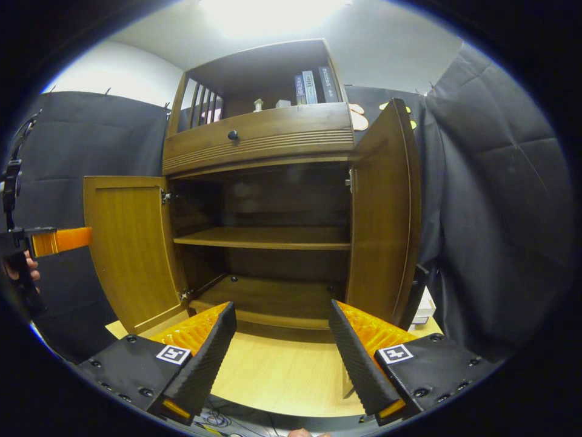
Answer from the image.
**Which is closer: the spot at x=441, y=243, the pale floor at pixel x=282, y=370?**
The pale floor at pixel x=282, y=370 is closer.

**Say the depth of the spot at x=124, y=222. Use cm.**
Estimated at 35.8 cm.

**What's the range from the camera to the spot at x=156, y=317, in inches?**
Depth: 16.7 in.

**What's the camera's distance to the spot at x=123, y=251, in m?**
I'd estimate 0.351 m.

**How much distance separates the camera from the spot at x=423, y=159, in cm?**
It's about 86.3 cm away.

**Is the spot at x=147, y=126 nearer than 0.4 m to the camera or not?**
No.

